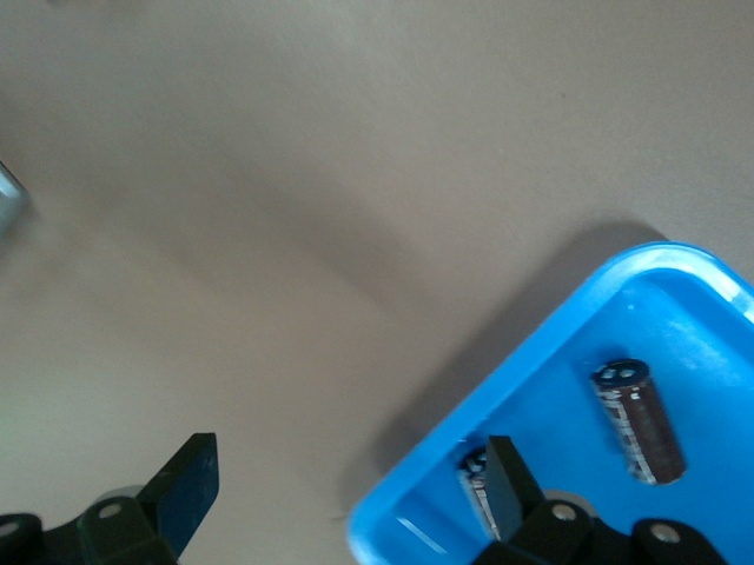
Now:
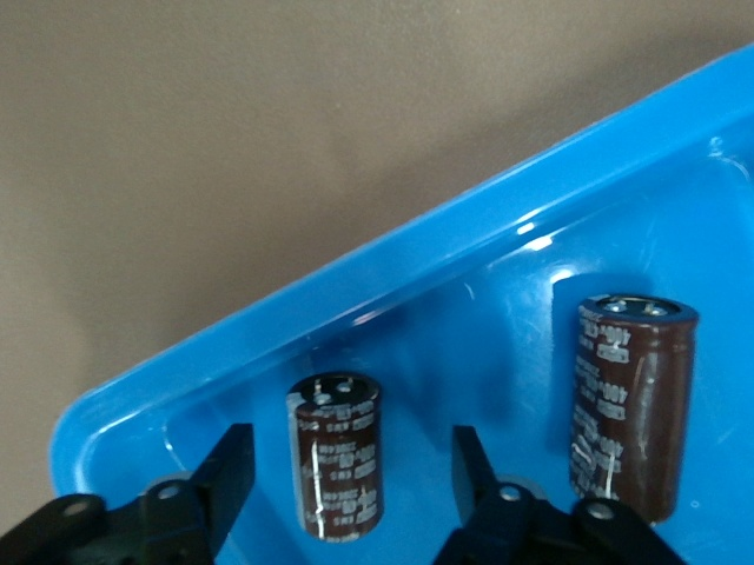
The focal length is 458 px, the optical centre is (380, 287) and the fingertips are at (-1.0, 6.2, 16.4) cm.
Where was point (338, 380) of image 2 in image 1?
[481, 455]
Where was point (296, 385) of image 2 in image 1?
[459, 465]
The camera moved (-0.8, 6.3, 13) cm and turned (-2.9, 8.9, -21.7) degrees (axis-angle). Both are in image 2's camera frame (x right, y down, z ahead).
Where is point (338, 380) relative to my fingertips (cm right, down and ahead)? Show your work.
Match in image 1: (481, 455)
Lens distortion: small
Corrected for the turn = (481, 455) rotated by (2.9, -8.9, 21.7) degrees = (346, 439)
Shift in y = 439 - 380 = 59 px
Pixels from centre = 439 - 287 = 152 px
Depth = (focal length * move down - pixels from centre * move ahead) / shift = (458 * 6.3 - 152 * 13) / 59 = (2885.4 - 1976) / 59 = 909.4 / 59 = 15.4 cm
Right of the camera = (x - centre x) * depth / focal length = (338 - 380) * 15.4 / 458 = -1.4 cm
Down from the camera = (y - centre y) * depth / focal length = (380 - 287) * 15.4 / 458 = 3.1 cm
From the fingertips = (right, down, depth) - fingertips = (-1.4, 3.1, 15.4) - (-1.0, 6.2, 16.4) = (-0.4, -3.1, -1.0) cm
Between the fingers? no
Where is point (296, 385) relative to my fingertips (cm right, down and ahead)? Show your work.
Match in image 1: (459, 465)
Lens distortion: small
Corrected for the turn = (459, 465) rotated by (2.9, -8.9, 21.7) degrees = (323, 442)
Shift in y = 442 - 385 = 57 px
Pixels from centre = 442 - 287 = 155 px
Depth = (focal length * move down - pixels from centre * move ahead) / shift = (458 * 6.3 - 155 * 13) / 57 = (2885.4 - 2015) / 57 = 870.4 / 57 = 15.3 cm
Right of the camera = (x - centre x) * depth / focal length = (296 - 380) * 15.3 / 458 = -2.8 cm
Down from the camera = (y - centre y) * depth / focal length = (385 - 287) * 15.3 / 458 = 3.3 cm
From the fingertips = (right, down, depth) - fingertips = (-2.8, 3.3, 15.3) - (-1.0, 6.2, 16.4) = (-1.8, -2.9, -1.1) cm
Between the fingers? no
